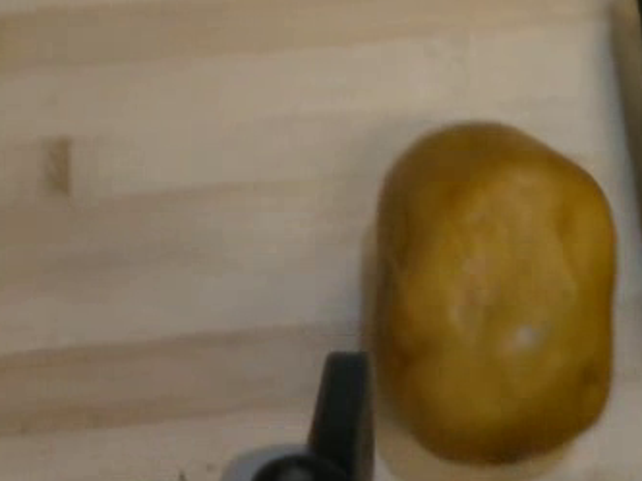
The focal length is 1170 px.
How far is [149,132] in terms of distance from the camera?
361mm

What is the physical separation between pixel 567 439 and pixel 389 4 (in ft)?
0.53

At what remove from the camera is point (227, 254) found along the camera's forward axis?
13.41 inches

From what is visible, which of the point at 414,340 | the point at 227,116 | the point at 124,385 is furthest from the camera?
the point at 227,116

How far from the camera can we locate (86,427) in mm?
322

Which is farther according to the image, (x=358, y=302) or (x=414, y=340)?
(x=358, y=302)

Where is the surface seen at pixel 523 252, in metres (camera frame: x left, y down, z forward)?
(-0.048, 0.003, 0.273)

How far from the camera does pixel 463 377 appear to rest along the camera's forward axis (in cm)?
26.7

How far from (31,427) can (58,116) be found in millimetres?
98

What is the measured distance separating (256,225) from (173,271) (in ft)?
0.09

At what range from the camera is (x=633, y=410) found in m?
0.31

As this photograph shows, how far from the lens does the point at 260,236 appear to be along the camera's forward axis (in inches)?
13.47

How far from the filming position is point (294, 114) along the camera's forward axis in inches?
14.15

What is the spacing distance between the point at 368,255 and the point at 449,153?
55 mm

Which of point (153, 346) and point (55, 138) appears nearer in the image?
point (153, 346)

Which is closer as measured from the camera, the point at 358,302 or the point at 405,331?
the point at 405,331

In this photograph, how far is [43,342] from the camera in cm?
33.3

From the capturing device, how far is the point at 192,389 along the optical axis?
324 mm

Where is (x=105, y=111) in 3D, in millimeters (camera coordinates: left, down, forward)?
(66, -40, 366)

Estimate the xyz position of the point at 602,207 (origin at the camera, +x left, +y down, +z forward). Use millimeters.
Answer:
(-70, -8, 286)

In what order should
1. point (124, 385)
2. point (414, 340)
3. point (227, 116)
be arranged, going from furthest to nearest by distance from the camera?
point (227, 116) > point (124, 385) > point (414, 340)

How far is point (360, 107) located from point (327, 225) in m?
0.04
